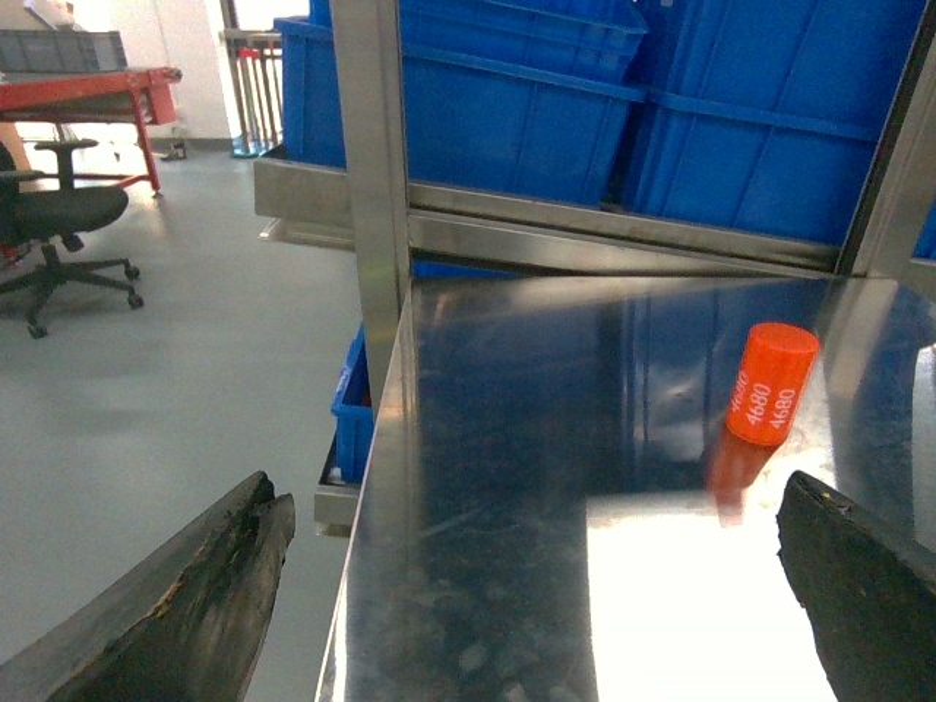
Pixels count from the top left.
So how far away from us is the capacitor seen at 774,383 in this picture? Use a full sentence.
Measured from the camera, the capacitor seen at 774,383 is 41.7 cm away.
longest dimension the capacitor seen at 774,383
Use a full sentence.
The actual length of the capacitor seen at 774,383 is close to 9.5 cm.
